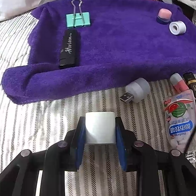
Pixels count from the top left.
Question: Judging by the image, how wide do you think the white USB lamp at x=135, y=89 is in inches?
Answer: 0.9 inches, roughly.

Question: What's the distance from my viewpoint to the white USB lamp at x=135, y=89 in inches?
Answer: Maybe 5.1 inches.

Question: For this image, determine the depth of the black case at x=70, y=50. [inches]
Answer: Its depth is about 6.3 inches.

